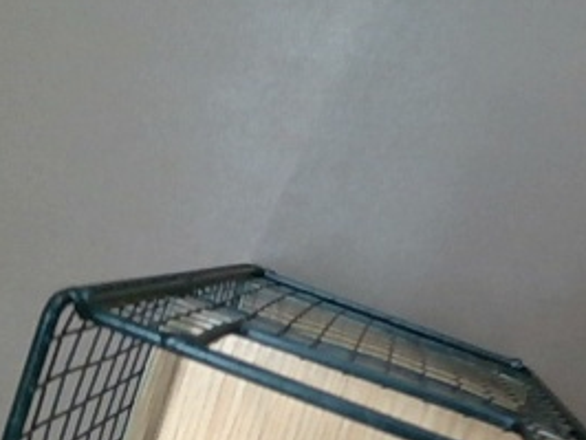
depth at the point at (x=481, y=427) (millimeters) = 281
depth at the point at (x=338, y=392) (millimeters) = 287
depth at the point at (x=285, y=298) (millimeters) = 421
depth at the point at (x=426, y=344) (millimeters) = 435
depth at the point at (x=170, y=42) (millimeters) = 461
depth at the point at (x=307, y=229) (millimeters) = 451
